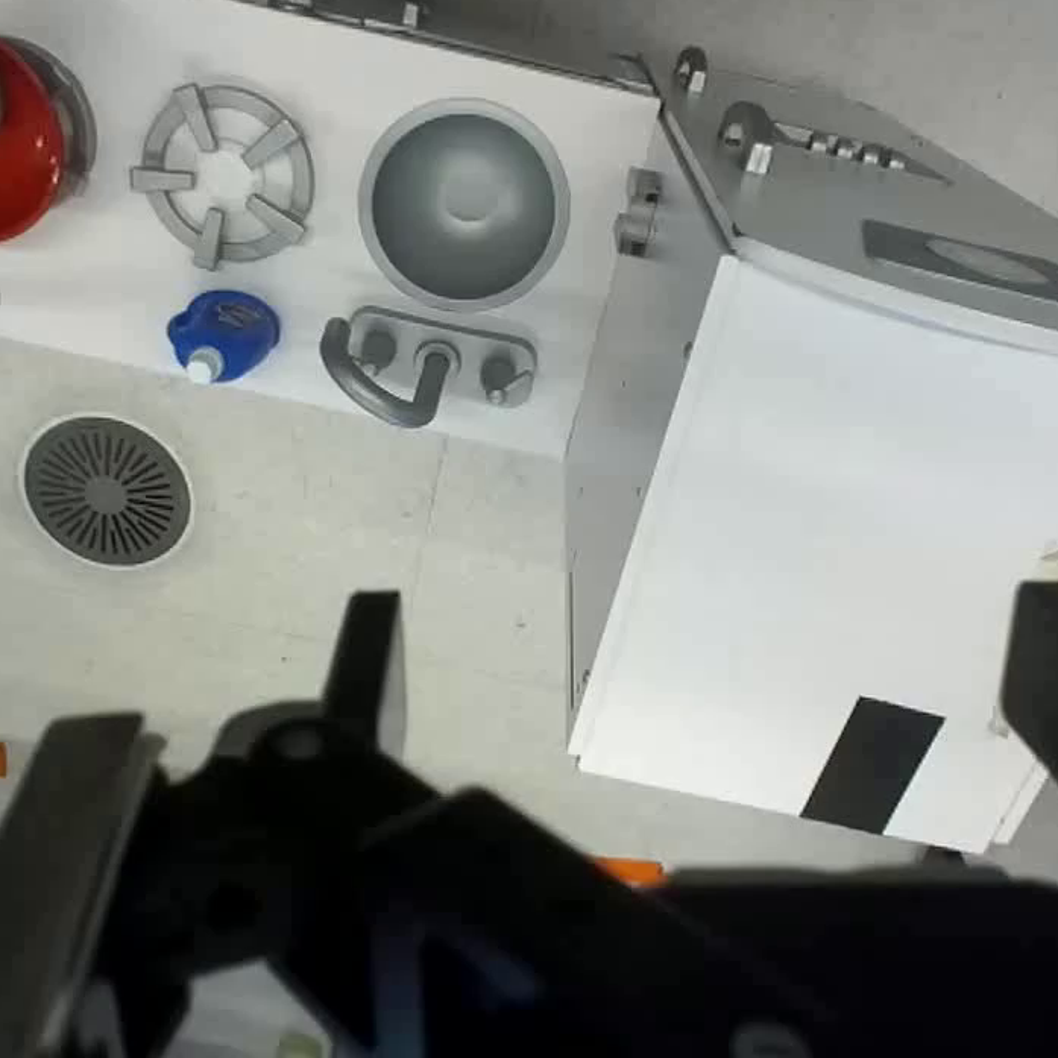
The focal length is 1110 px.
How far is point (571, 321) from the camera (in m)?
0.88
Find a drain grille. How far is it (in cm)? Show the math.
Location: (108, 498)
Opposite edges: (39, 437), (174, 545)
Span in the image = √((174 - 39)² + (545 - 437)²) = 173 px
True span ≈ 22.3 cm
Distance from the camera = focal length · true span / span in the image = 1110 · 22.3 / 173 = 143.1 cm
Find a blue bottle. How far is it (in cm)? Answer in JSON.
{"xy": [223, 334], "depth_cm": 82.0}
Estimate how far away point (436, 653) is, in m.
1.58
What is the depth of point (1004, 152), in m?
1.24
